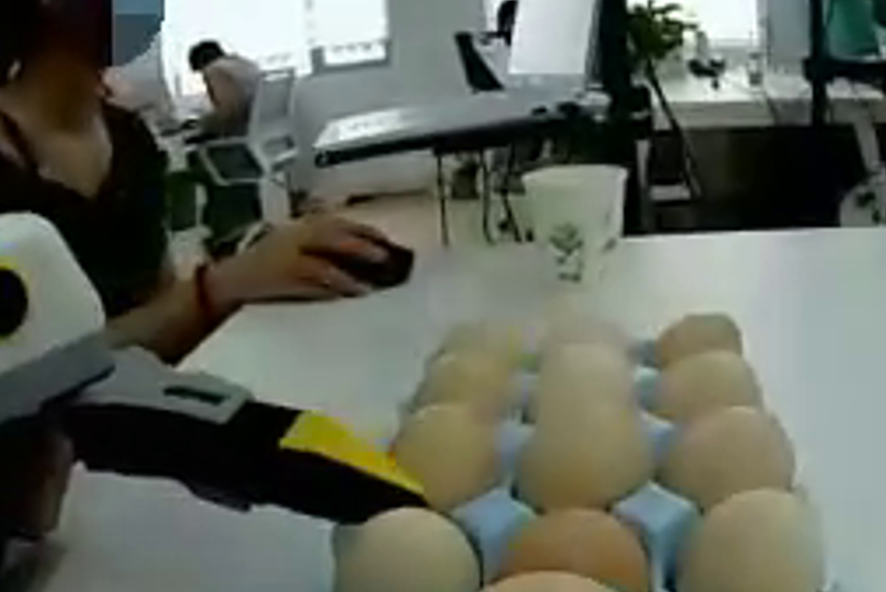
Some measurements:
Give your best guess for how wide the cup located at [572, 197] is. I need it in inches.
2.4 inches
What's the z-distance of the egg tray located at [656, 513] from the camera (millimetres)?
206 millimetres
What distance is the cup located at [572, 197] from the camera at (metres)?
0.480 metres
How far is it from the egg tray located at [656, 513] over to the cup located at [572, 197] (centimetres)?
30.3 centimetres
